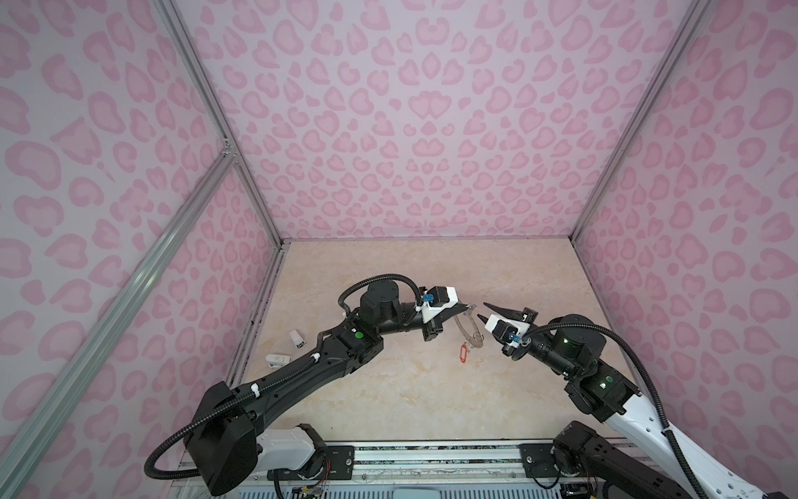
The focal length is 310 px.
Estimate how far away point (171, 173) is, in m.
0.739
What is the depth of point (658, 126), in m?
0.857
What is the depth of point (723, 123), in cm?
68.7
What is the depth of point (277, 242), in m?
1.243
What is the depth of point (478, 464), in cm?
75.2
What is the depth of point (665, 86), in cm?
81.4
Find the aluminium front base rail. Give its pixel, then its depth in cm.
(469, 462), 75.8 cm
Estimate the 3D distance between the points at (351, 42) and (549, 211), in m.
0.860
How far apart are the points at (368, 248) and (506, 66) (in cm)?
73.5
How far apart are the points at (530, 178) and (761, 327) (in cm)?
68.2
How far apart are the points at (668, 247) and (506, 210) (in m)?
0.498
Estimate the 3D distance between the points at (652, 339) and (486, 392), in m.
0.513
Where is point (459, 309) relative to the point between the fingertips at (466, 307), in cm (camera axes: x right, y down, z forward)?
-1.8, 0.0, -2.1
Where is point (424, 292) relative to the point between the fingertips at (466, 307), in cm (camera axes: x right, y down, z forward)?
-9.1, -3.5, -2.5
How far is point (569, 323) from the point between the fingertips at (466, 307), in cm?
20.5
